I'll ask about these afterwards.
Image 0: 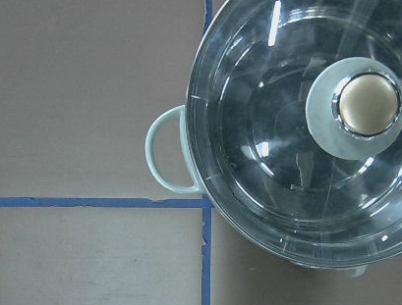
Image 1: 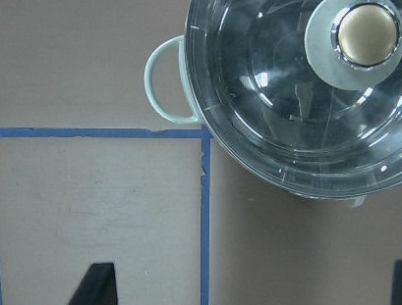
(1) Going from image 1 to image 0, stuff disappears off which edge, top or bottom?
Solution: Bottom
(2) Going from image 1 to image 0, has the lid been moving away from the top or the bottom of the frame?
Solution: The top
